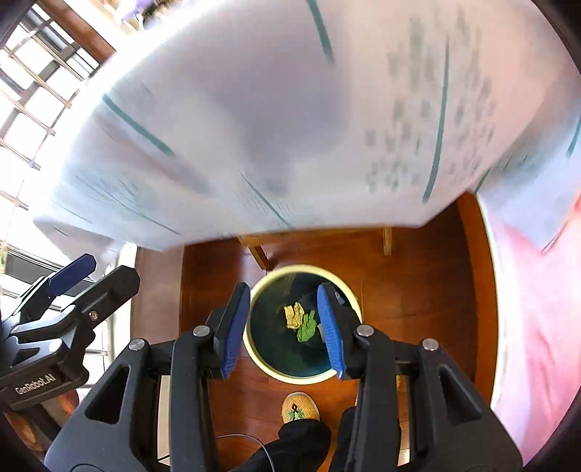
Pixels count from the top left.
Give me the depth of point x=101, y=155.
9.3cm
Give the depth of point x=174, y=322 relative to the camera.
69.8cm
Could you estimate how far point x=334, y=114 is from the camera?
7.8cm
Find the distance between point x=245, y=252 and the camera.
83.0cm
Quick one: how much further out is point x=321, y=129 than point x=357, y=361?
2.3cm
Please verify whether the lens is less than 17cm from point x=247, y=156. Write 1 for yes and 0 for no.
1
